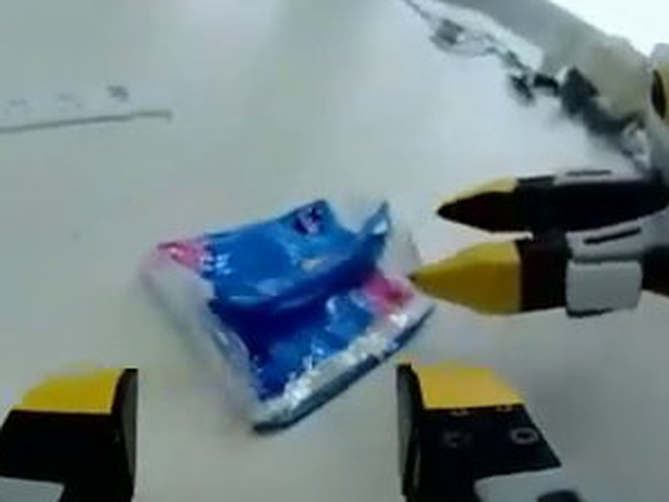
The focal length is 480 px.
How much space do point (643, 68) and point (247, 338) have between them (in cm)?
145.5

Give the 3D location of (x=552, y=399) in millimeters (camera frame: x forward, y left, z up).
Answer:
(272, -138, -96)

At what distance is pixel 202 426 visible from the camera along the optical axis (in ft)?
0.611

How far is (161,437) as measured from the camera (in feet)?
0.572

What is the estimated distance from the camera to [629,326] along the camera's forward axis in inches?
14.37

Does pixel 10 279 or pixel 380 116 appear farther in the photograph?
pixel 380 116

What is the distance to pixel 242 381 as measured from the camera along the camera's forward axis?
190mm

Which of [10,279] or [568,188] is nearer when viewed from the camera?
[10,279]

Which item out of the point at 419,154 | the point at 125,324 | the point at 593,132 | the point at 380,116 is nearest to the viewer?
the point at 125,324

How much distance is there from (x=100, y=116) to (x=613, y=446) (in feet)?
1.383

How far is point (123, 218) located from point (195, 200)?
0.164 ft

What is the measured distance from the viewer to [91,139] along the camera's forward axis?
0.286 m

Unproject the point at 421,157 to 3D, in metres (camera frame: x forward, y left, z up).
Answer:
(0.445, -0.084, 0.086)

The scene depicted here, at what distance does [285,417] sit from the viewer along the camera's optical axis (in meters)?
0.200

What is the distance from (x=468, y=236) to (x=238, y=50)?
0.315 metres

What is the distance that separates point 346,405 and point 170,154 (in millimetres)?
201

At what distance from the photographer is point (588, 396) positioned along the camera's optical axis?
0.284 m

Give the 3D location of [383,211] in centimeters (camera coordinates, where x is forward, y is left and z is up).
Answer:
(27.3, -2.8, 2.2)

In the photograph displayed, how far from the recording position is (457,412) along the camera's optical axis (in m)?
0.095

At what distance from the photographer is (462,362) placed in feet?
0.883

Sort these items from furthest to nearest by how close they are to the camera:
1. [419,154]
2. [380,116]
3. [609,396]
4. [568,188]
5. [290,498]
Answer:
[380,116]
[419,154]
[609,396]
[568,188]
[290,498]

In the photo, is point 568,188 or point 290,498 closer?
point 290,498

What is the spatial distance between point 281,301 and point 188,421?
0.068 m
